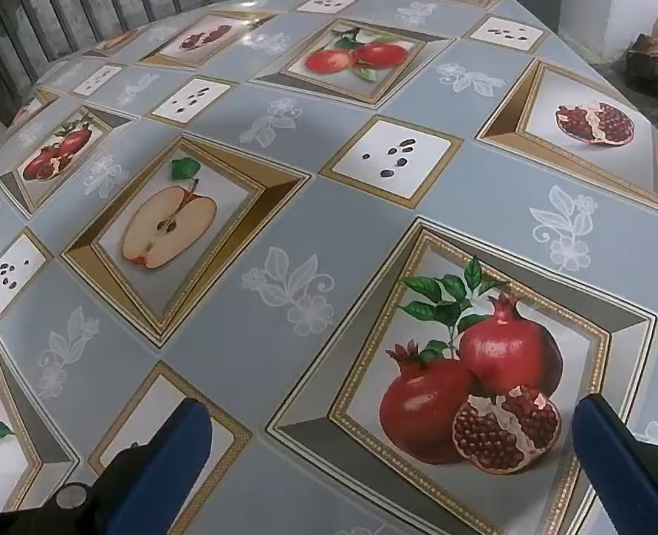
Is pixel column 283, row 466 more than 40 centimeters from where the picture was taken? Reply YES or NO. NO
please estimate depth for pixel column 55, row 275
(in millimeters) 278 millimeters
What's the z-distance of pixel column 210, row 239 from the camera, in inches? 10.4 inches
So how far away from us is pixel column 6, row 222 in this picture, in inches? 13.1 inches
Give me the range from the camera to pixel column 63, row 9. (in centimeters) 179.5 centimeters
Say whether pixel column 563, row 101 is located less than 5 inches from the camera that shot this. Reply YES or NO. NO
